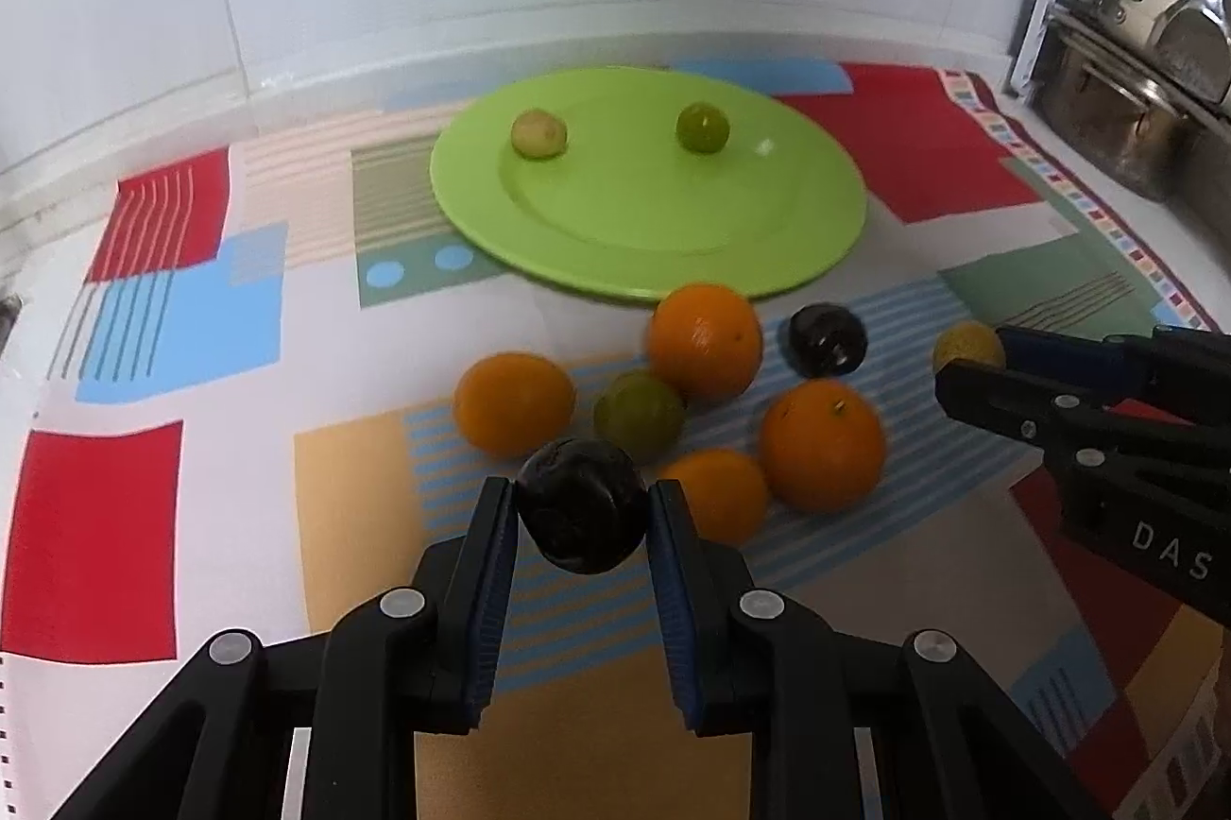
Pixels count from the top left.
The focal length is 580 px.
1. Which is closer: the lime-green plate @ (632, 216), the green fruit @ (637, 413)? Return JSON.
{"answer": "green fruit"}
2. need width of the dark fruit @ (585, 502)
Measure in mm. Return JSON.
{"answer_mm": 25}
